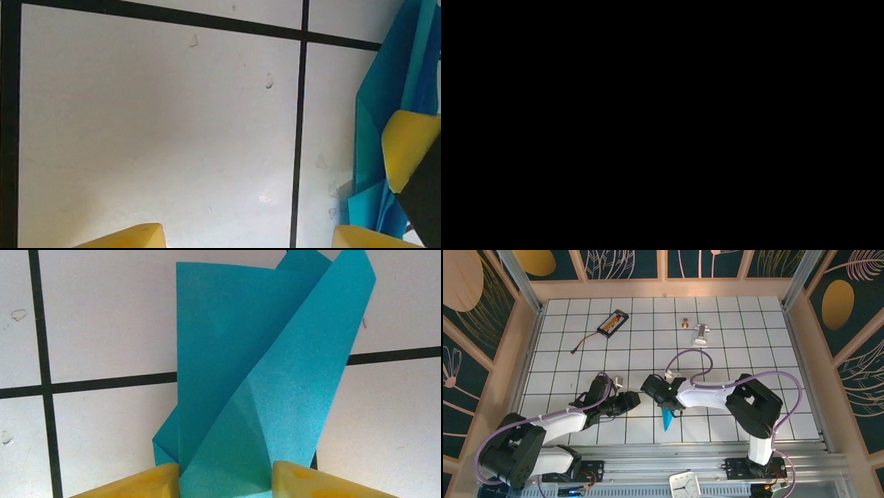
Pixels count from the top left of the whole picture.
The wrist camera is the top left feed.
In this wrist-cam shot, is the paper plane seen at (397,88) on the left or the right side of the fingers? Right, I think.
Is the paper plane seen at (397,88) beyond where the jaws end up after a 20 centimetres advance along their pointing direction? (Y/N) N
